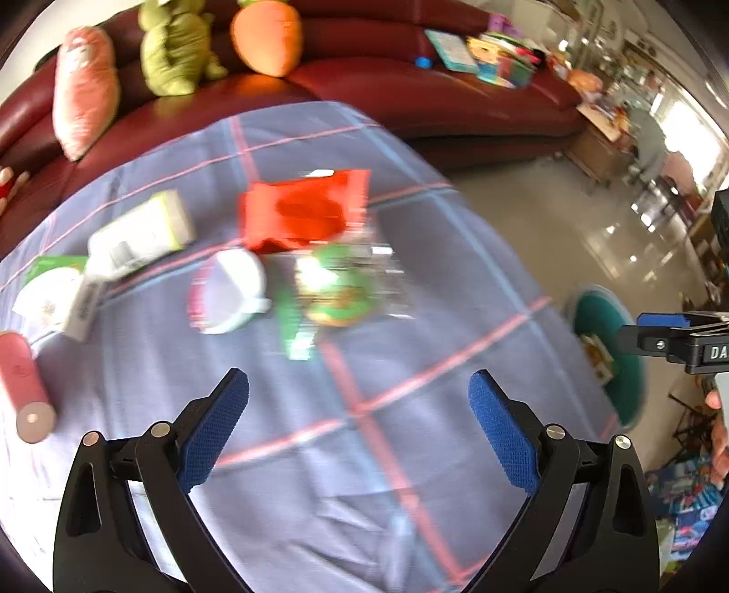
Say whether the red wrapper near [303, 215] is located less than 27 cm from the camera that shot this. Yes
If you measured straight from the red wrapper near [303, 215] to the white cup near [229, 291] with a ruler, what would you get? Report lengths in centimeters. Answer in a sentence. I'd say 7.2 cm.
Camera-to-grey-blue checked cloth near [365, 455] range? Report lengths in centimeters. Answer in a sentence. The depth is 14.9 cm.
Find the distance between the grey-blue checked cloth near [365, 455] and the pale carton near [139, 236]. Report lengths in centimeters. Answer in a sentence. They're about 22.6 cm apart.
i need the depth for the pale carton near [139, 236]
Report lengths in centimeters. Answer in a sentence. That's 16.7 cm.
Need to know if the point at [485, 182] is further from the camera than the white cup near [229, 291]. Yes
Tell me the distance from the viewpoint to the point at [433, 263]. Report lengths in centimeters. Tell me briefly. Estimated at 22.4 cm.
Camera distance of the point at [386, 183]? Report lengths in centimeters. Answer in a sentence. That's 27.1 cm.
